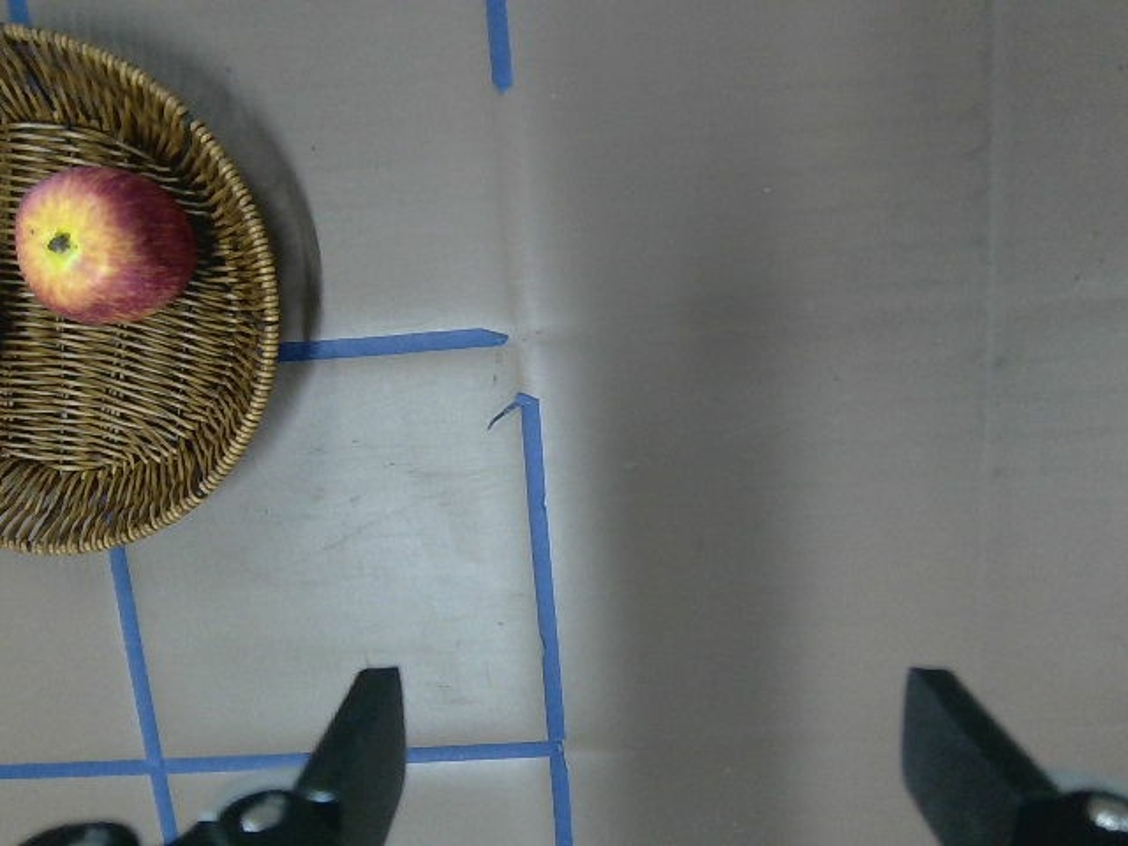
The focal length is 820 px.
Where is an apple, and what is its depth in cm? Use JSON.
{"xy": [103, 238], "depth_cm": 36.7}
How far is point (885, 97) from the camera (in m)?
0.40
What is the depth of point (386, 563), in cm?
45.6
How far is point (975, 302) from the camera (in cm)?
41.8
